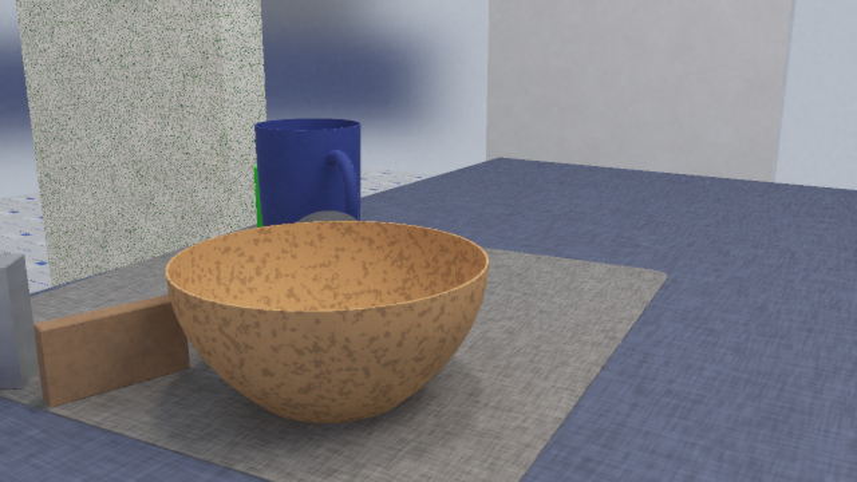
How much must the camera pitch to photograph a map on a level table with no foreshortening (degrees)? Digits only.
75
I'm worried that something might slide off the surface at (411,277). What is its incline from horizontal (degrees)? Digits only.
66
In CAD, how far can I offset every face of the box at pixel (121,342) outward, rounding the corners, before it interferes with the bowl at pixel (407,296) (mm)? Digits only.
12
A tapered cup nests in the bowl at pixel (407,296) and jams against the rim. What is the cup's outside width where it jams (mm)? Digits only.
159
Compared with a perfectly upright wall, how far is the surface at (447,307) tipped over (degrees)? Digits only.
5
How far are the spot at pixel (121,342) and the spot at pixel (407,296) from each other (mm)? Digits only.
160
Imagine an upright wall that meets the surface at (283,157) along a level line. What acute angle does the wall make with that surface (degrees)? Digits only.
1
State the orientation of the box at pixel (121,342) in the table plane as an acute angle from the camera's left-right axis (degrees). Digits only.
41
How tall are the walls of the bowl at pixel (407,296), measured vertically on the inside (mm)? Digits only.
68
